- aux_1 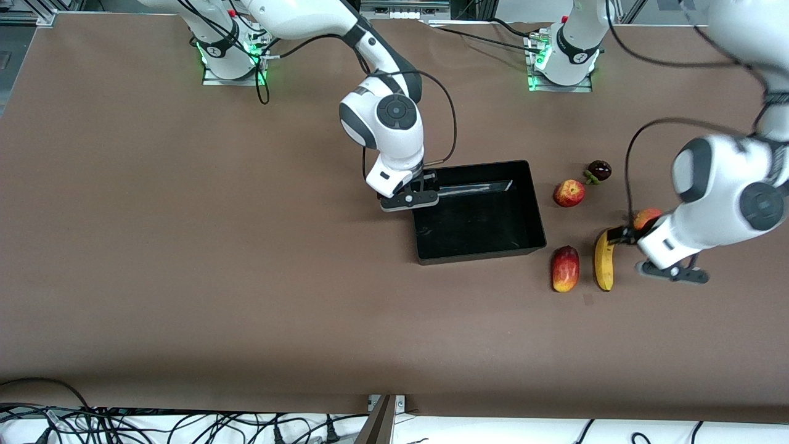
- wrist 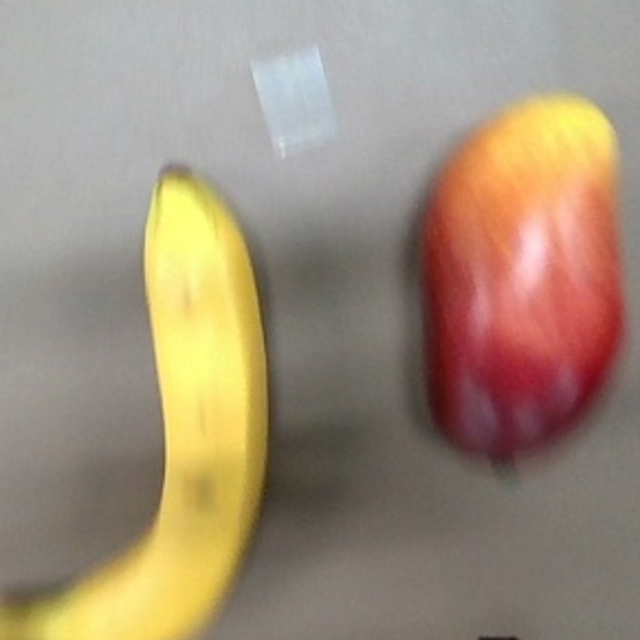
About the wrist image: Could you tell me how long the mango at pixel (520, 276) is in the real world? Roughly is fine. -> Estimated 0.11 m.
